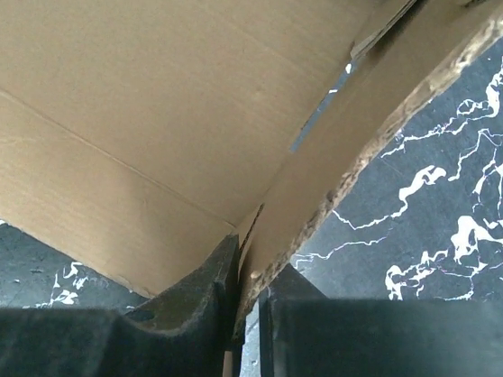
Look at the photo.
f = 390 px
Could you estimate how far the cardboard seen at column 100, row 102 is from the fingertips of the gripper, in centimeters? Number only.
11
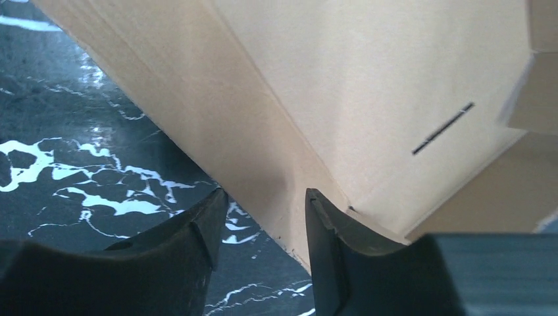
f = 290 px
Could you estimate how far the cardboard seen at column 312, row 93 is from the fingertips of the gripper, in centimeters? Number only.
7
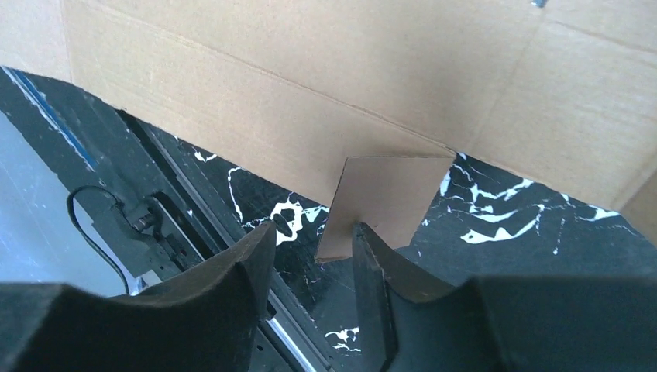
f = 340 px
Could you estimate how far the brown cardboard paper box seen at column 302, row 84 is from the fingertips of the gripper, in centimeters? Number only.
7
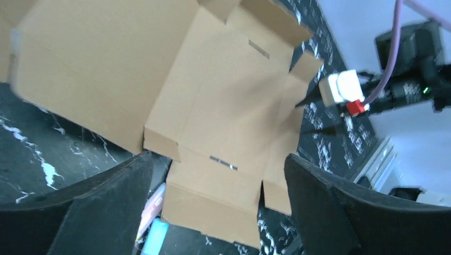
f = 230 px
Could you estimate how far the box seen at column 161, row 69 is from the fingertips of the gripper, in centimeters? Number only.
26
